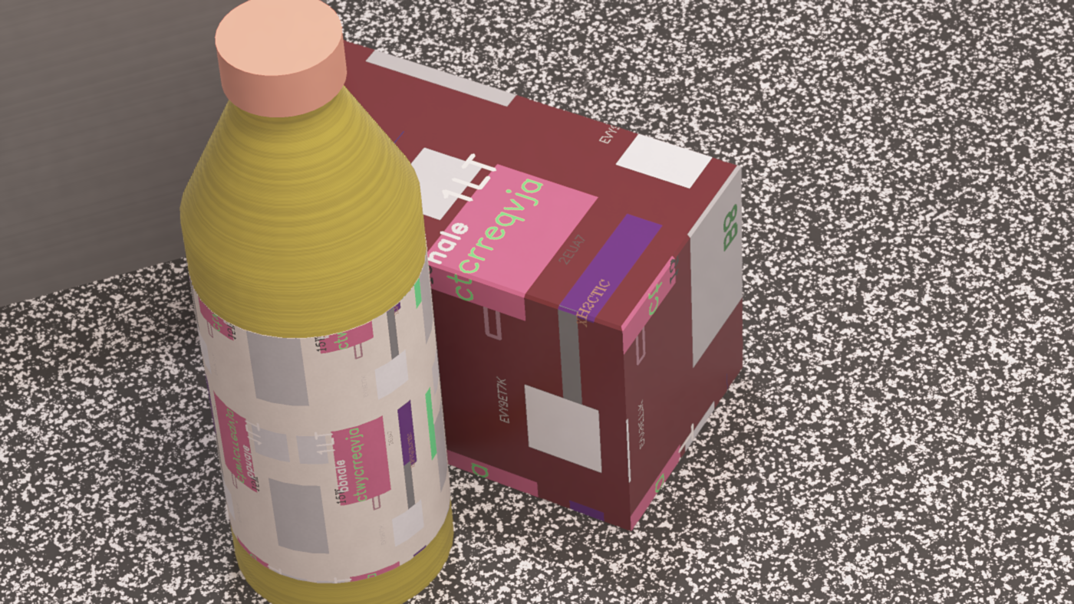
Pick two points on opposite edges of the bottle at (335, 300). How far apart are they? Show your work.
True size ≈ 5.9 cm
Edges: (195, 315), (430, 291)
Apparent size = √((430 − 195)² + (315 − 291)²) = 236 px
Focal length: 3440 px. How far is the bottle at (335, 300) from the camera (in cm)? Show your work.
Distance from the camera = focal length × true size ÷ apparent size = 3440 × 5.9 ÷ 236 = 86.0 cm
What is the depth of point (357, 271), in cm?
83.0
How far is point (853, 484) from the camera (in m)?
0.940
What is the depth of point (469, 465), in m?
0.947
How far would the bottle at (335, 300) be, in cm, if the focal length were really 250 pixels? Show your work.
Distance from the camera = focal length × true size ÷ apparent size = 250 × 5.9 ÷ 236 = 6.2 cm
